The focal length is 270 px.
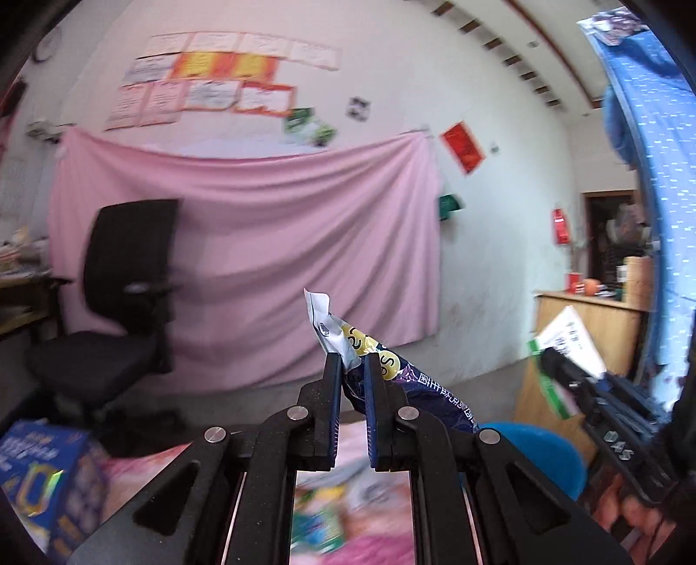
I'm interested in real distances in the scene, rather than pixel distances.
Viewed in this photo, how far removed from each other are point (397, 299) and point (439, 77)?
1.62 m

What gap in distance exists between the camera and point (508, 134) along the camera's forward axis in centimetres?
171.7

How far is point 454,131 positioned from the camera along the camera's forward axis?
143.8cm

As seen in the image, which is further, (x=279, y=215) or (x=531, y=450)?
(x=279, y=215)

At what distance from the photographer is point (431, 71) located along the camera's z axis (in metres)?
1.32

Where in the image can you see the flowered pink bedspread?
[144, 470]

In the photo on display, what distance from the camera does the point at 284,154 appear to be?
1.03 metres

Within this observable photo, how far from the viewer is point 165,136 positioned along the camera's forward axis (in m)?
0.80

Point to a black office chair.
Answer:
(118, 287)

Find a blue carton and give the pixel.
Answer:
(48, 483)

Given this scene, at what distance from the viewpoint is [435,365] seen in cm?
153.4

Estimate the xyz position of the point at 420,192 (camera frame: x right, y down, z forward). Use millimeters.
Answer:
(368, -521, 1278)

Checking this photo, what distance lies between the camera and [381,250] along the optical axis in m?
1.21

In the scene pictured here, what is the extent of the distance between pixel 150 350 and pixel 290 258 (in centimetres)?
64.0

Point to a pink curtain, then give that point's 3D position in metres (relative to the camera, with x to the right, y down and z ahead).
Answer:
[261,244], at (-0.345, -0.195, 1.006)

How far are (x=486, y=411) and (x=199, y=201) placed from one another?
1709mm

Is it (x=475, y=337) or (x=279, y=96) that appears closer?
(x=279, y=96)

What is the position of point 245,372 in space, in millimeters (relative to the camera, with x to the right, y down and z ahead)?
(-426, 324, 1007)

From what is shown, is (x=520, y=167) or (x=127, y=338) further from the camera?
(x=520, y=167)

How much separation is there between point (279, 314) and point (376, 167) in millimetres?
821

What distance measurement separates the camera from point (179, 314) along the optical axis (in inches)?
34.27

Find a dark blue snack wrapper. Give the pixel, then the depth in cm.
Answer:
(418, 387), 12.5 cm
